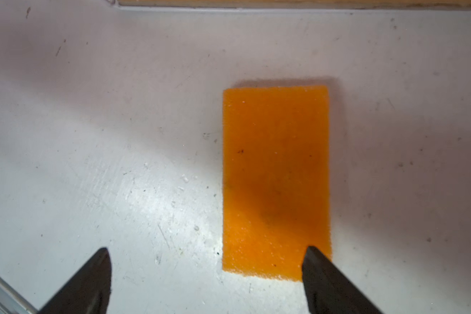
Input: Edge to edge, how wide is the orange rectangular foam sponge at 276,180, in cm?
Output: Around 7 cm, I'd say.
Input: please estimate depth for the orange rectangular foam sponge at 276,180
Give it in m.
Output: Roughly 0.16 m from the viewpoint.
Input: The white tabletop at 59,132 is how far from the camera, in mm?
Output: 225 mm, roughly.
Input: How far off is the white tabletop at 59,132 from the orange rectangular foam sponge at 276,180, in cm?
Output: Close to 20 cm.
